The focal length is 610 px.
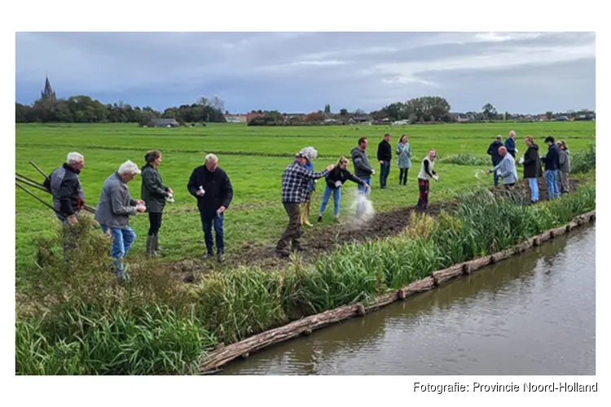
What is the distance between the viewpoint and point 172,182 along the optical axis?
26.0 meters

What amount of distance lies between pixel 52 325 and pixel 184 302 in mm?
1896

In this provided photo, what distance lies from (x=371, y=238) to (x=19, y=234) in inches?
344

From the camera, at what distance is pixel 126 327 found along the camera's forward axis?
27.7ft

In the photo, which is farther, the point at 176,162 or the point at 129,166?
the point at 176,162

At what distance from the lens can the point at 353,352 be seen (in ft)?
31.1

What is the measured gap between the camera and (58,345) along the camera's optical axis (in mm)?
7973

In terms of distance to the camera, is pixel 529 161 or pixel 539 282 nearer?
pixel 539 282

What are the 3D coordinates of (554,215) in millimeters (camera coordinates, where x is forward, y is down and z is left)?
(18156, 350, -7381)

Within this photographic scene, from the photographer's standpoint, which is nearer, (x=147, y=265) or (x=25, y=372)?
(x=25, y=372)

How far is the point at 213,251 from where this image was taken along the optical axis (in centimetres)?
1355

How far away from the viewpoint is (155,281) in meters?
9.09

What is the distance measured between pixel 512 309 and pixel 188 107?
33.0 m

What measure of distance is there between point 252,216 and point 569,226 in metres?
9.34

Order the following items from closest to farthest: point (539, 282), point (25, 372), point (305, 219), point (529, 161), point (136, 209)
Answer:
point (25, 372) → point (136, 209) → point (539, 282) → point (305, 219) → point (529, 161)

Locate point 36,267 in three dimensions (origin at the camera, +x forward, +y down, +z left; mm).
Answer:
(8547, 893, 3759)

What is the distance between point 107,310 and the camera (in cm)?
851

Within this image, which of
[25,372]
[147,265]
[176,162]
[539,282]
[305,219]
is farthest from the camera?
[176,162]

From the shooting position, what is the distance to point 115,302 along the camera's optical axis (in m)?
8.73

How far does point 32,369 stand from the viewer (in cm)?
774

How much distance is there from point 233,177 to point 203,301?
18134mm

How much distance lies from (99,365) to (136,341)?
0.55 m

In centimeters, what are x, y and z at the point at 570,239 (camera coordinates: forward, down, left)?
(1717, 102, -744)
